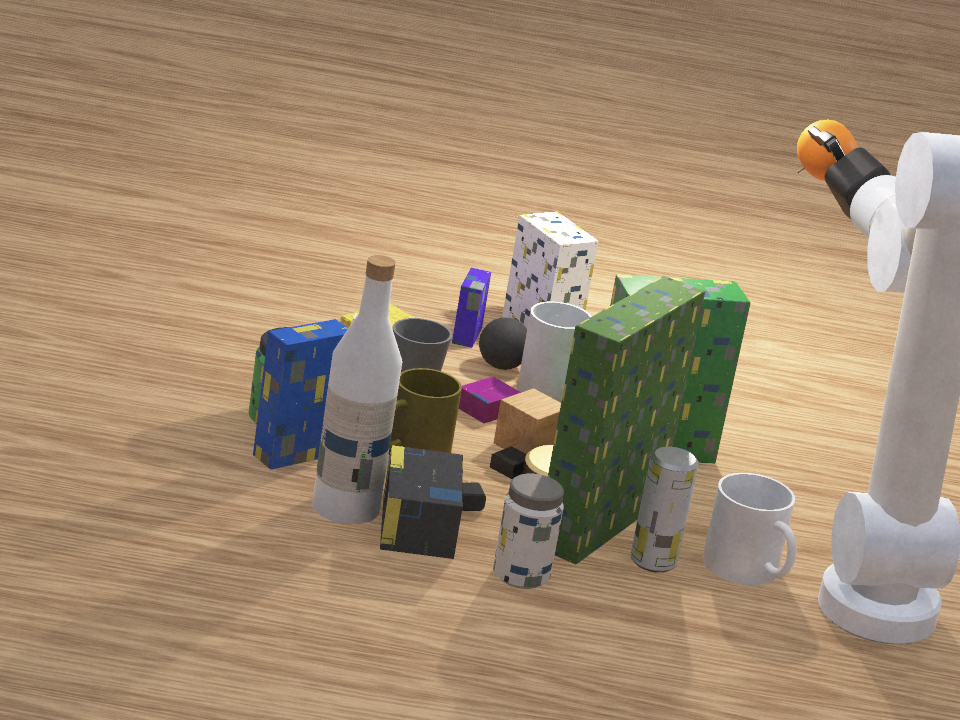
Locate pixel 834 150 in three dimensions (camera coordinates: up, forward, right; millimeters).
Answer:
(244, 2771, 413)

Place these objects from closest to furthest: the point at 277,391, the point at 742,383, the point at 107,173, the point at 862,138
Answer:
1. the point at 277,391
2. the point at 742,383
3. the point at 107,173
4. the point at 862,138

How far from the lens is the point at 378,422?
8.440ft

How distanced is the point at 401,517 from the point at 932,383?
581 millimetres

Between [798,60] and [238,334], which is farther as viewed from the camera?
[798,60]

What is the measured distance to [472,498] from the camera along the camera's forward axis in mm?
2679

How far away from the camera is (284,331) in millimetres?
2666

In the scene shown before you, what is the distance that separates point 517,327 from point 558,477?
0.452 meters

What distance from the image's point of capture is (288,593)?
2469 mm

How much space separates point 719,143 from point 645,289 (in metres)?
1.369

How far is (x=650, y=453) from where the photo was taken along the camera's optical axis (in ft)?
8.824

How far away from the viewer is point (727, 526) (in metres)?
2.613

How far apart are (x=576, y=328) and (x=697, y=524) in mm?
346

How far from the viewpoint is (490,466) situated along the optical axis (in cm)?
278.8

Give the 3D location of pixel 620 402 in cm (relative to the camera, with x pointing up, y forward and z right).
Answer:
(-4.6, 255.9, 15.1)

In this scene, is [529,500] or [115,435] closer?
[529,500]

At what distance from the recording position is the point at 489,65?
414.9 cm
